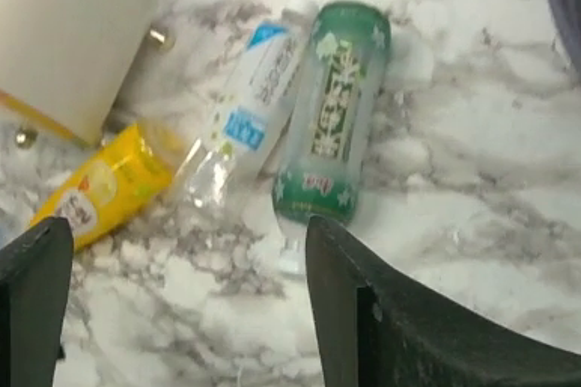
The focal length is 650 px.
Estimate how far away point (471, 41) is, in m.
0.519
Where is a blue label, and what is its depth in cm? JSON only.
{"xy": [244, 130], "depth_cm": 53.5}
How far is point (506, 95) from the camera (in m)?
0.489
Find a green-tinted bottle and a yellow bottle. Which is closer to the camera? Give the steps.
Green-tinted bottle: at (345, 62), depth ≈ 50.4 cm
Yellow bottle: at (124, 175), depth ≈ 57.7 cm
Compare the depths: 50.4 < 57.7
Closer: green-tinted bottle
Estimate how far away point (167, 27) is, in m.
0.705
